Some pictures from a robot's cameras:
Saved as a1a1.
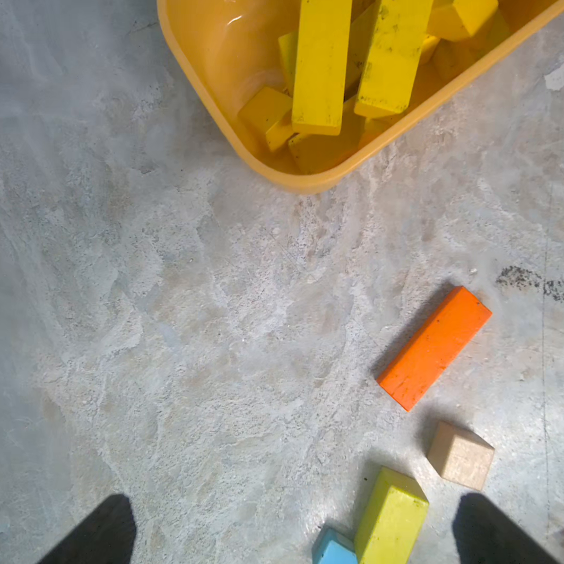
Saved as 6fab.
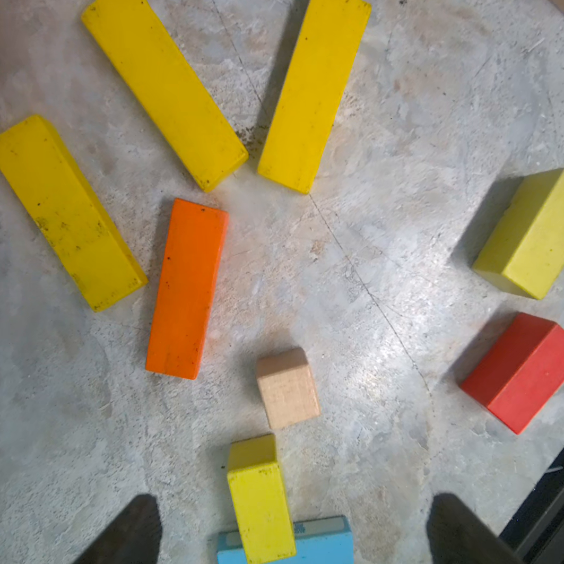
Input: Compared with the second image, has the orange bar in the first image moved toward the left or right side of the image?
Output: right
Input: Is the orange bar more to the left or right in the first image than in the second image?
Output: right
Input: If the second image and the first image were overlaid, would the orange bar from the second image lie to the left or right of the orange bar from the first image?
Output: left
